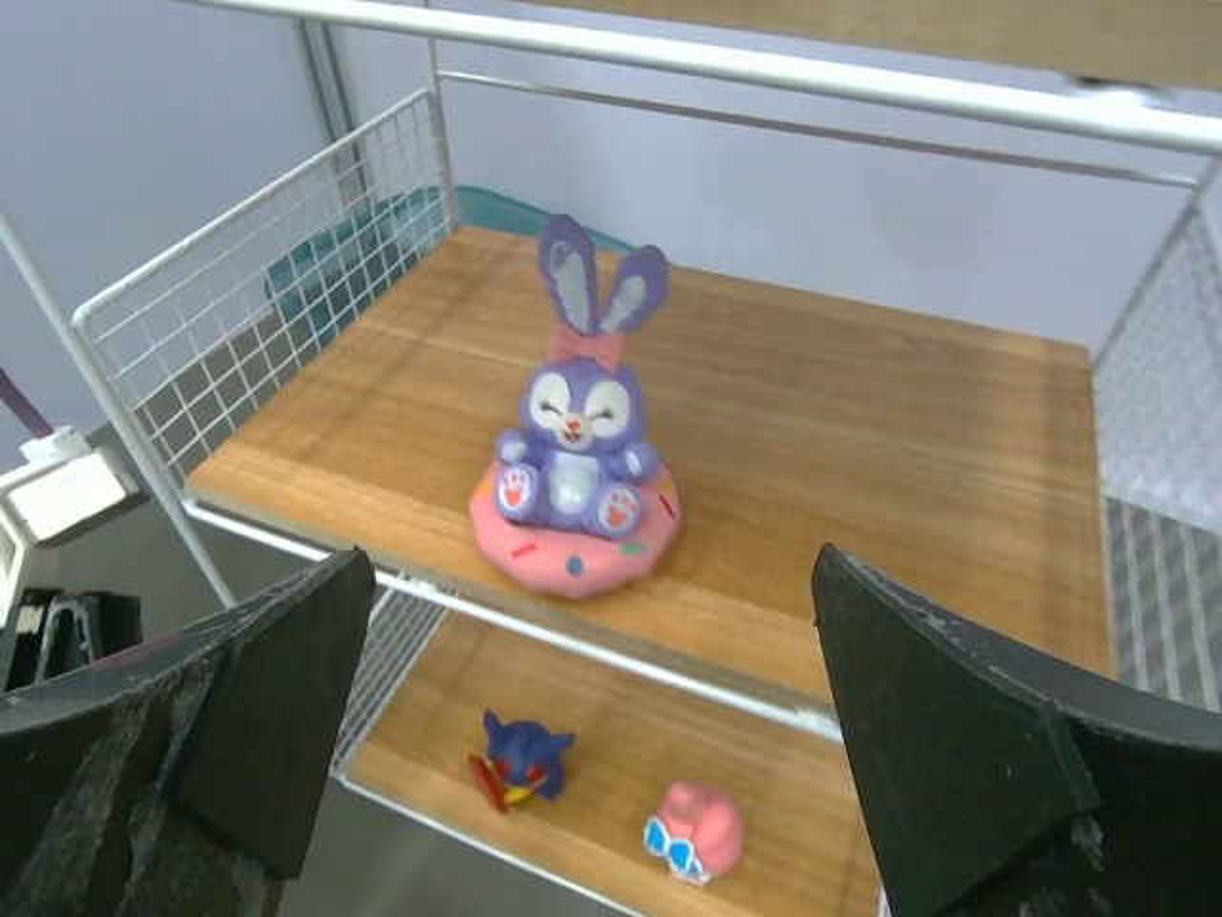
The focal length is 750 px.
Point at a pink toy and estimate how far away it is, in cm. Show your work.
Position in the image: (697, 831)
Opposite edges: (658, 807), (738, 860)
Size in pixels = √((738 - 658)² + (860 - 807)²) = 96 px
Real size ≈ 4.8 cm
Distance from the camera = focal length · real size / size in pixels = 750 · 4.8 / 96 = 37.5 cm
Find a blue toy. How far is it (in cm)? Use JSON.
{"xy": [524, 765], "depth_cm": 36.9}
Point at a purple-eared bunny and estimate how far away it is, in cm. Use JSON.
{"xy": [579, 457], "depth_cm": 21.8}
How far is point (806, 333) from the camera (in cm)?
31.1
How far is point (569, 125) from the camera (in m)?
0.674
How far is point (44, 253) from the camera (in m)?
0.603
